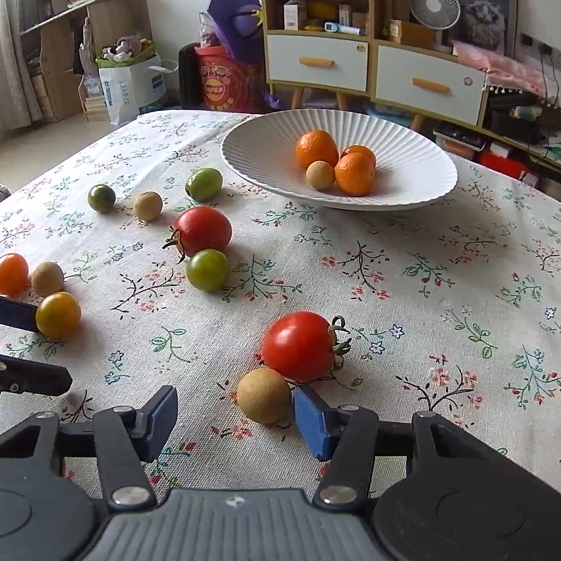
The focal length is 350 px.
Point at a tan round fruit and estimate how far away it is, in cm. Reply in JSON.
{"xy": [263, 395], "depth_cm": 15.8}
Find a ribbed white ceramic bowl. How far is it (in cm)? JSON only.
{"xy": [417, 146], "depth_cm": 28.6}
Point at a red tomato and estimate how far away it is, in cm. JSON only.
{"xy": [299, 346], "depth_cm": 16.4}
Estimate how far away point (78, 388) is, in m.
0.186
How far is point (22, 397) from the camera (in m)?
0.182
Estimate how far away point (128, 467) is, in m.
0.066
